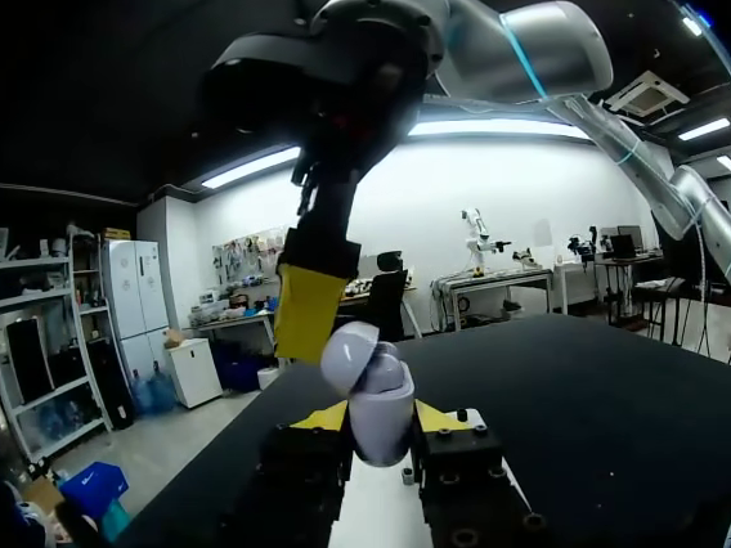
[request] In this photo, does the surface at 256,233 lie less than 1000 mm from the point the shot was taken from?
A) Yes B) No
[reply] B
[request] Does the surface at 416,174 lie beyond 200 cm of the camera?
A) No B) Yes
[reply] B
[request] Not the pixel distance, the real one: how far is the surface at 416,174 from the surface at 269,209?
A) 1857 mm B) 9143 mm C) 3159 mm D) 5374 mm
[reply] A
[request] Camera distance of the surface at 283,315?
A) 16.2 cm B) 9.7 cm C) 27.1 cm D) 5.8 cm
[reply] B
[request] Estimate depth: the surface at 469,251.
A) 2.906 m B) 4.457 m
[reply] A
